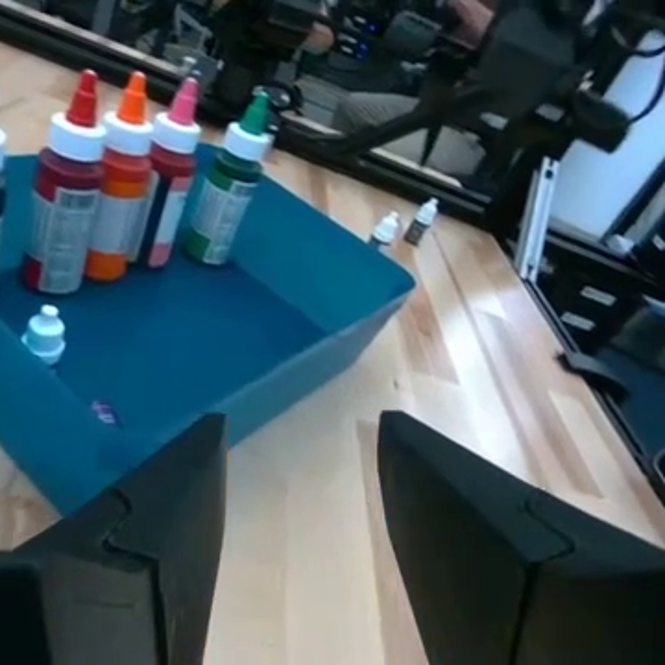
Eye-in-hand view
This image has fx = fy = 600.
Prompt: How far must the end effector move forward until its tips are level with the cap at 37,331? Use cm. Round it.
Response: Approx. 15 cm.

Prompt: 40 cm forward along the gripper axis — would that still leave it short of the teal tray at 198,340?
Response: No.

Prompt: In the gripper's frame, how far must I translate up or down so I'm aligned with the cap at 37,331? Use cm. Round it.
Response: Down 3 cm.

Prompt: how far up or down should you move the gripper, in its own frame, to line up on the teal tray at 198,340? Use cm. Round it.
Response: Down 7 cm.

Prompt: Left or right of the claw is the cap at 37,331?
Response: Left.

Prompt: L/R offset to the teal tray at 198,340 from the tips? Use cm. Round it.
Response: Left 4 cm.

